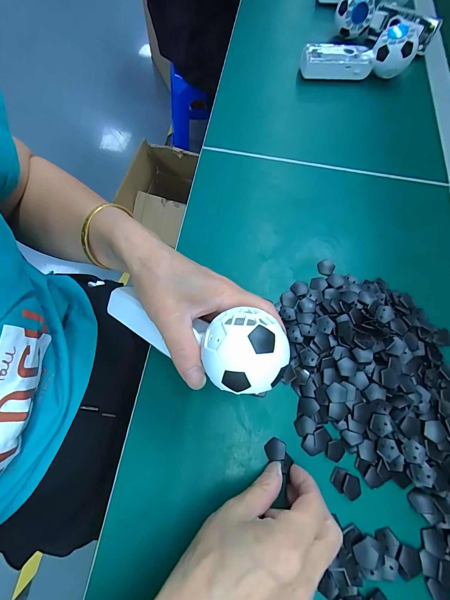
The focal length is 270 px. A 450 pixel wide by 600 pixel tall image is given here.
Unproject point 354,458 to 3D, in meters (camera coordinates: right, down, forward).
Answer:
(0.118, 0.145, 0.246)

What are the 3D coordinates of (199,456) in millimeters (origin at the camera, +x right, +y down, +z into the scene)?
(-24, 144, 248)

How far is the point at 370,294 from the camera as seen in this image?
11.71 inches

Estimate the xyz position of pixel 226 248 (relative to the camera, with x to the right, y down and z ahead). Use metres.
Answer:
(0.002, -0.065, 0.340)

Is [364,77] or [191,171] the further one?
[191,171]

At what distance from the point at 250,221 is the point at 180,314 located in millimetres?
199

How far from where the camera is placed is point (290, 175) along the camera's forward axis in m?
0.364

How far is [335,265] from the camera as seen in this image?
31.9cm

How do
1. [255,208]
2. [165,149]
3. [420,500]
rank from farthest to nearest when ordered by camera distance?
[165,149], [255,208], [420,500]

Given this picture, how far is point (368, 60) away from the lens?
433 mm

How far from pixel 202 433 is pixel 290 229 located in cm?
25.3

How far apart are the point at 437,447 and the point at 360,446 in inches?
2.66

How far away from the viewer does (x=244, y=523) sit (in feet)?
0.597

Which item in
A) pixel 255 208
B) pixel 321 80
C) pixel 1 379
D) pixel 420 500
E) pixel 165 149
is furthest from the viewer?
pixel 165 149

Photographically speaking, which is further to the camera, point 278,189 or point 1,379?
point 278,189

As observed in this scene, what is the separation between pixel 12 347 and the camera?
0.192 m

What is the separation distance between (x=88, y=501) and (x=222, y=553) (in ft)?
0.763

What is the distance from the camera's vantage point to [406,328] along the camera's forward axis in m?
0.280

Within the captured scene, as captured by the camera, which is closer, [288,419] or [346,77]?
[288,419]

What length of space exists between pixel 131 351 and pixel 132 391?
5.2cm

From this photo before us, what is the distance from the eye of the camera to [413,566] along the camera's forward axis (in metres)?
0.219

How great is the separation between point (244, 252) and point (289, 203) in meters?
0.091

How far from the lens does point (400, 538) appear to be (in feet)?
0.740
